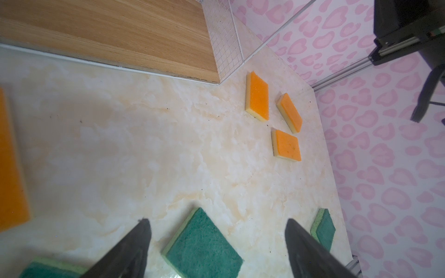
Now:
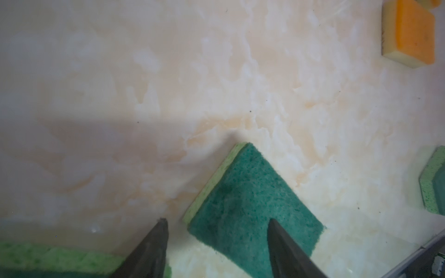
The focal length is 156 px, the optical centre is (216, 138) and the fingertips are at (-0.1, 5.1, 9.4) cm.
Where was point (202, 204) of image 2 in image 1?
[174, 242]
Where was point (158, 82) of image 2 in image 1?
[157, 176]
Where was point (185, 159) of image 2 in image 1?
[166, 217]
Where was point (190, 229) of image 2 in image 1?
[167, 256]
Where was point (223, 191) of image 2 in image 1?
[185, 234]
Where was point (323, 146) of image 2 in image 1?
[244, 209]
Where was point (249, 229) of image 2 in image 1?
[198, 259]
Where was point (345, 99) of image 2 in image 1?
[255, 181]
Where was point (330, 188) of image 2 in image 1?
[249, 237]
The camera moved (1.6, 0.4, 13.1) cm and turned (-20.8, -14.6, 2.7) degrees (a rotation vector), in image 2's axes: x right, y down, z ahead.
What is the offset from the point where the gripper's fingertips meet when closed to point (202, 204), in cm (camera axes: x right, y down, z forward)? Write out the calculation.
In image 1: (174, 242)
Lens distortion: small, but non-square pixels can throw off triangulation
Depth by eye: about 10.2 cm
Right of the camera: about -0.9 cm
Down from the camera: about 4.0 cm
Offset = (right, down, depth) - fingertips = (-0.9, 4.0, 10.2) - (-0.1, 5.1, 9.4) = (-0.8, -1.1, 0.8) cm
Is that point where the fingertips would close? maybe
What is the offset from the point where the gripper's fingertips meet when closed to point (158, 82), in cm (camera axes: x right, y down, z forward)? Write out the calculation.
In image 1: (157, 176)
Lens distortion: small
Corrected for the turn = (157, 176) rotated by (20.8, 14.6, -2.7) degrees = (201, 119)
Parallax in x = 201 - 158 = 43 px
Pixels from centre = 201 - 216 = -15 px
Depth = (focal length * move right - pixels from centre * move ahead) / parallax = (156 * 1.6 - (-15) * 13.1) / 43 = (249.6 - (-196.5)) / 43 = 446.1 / 43 = 10.4 cm
Right of the camera: about -3.9 cm
Down from the camera: about -3.5 cm
Offset = (right, down, depth) - fingertips = (-3.9, -3.5, 10.4) - (-0.1, 5.1, 9.4) = (-3.8, -8.6, 1.0) cm
Is that point where the fingertips would close? no
